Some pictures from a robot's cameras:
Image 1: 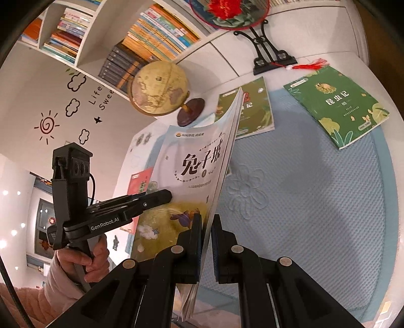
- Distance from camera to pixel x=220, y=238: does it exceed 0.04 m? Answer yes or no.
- yes
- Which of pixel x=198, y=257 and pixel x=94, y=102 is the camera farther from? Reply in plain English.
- Pixel x=94, y=102 is further away.
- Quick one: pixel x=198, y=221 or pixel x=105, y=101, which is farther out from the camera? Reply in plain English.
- pixel x=105, y=101
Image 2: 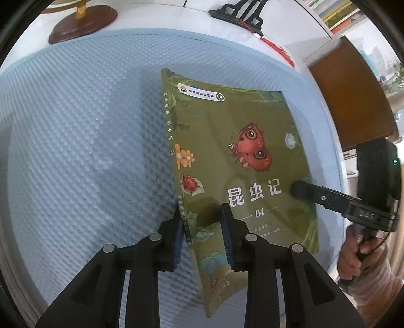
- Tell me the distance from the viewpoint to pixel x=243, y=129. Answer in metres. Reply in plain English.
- Roughly 0.158 m.
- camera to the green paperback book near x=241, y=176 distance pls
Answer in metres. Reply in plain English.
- Estimated at 0.146 m.
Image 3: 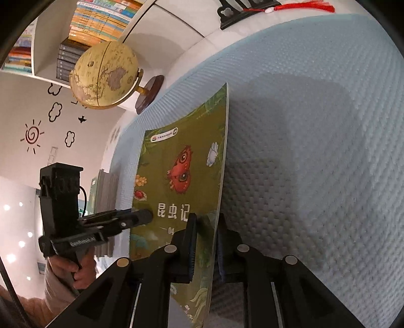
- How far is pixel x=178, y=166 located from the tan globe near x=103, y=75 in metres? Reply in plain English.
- It's about 0.298 m.
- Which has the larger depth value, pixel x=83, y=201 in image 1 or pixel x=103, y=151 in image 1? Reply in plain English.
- Pixel x=103, y=151 in image 1 is farther.
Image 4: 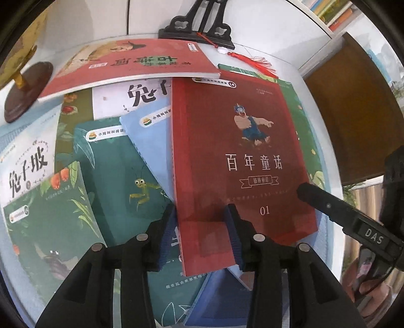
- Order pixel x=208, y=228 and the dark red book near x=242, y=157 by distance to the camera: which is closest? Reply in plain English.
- The closer one is pixel x=208, y=228.
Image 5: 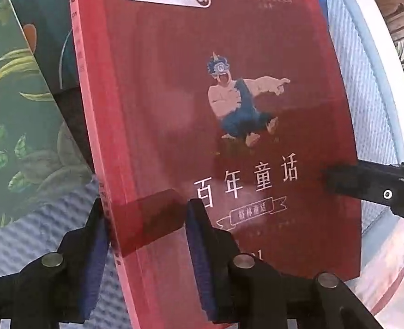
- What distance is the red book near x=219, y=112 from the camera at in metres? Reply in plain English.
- That's 0.149 m.
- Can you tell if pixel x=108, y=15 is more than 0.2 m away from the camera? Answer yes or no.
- no
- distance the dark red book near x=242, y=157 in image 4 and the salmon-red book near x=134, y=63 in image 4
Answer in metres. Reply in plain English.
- It's about 0.179 m.
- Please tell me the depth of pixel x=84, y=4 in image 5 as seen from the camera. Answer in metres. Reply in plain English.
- Looks like 0.100 m.
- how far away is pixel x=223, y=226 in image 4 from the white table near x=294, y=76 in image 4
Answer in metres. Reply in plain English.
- They're about 0.419 m apart.
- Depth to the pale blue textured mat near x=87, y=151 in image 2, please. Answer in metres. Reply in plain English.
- 0.105 m or so.
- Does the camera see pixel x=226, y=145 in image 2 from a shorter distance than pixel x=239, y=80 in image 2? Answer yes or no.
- yes
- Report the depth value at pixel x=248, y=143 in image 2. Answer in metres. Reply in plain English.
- About 0.156 m from the camera.
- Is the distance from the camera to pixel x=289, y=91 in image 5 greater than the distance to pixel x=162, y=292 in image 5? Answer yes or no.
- yes
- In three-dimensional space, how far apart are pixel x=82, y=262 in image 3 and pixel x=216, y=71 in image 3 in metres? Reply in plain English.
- 0.341 m or so.
